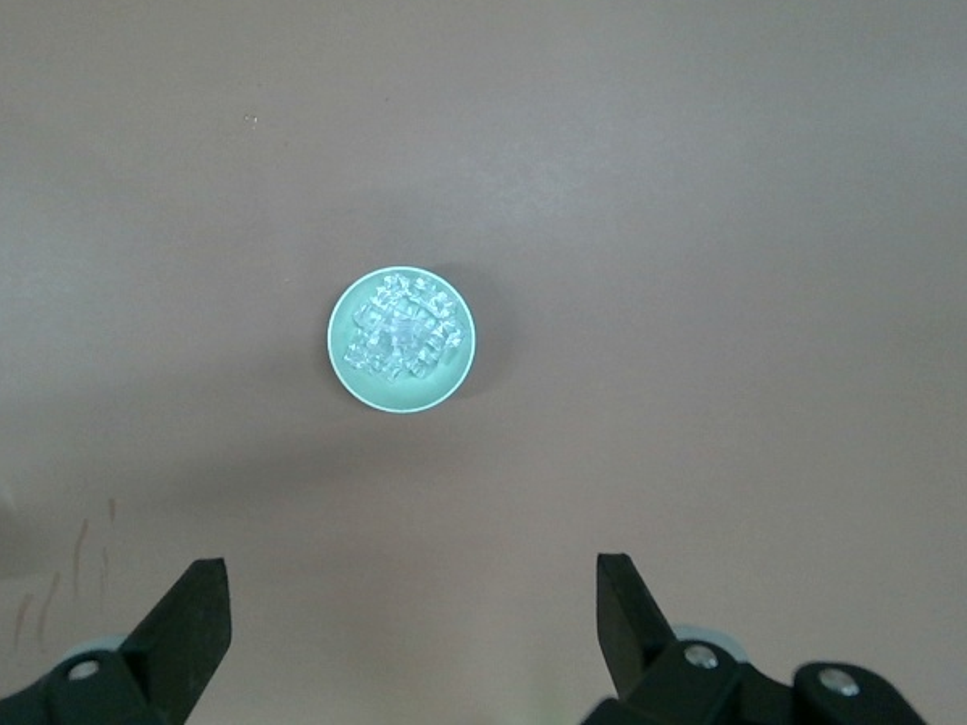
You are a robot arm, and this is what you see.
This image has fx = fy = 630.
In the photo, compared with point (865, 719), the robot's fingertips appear higher.
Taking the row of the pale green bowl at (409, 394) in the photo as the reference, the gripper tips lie below it.
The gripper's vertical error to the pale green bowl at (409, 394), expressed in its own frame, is 4.3 cm down.
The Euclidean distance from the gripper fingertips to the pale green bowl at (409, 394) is 43.7 cm.
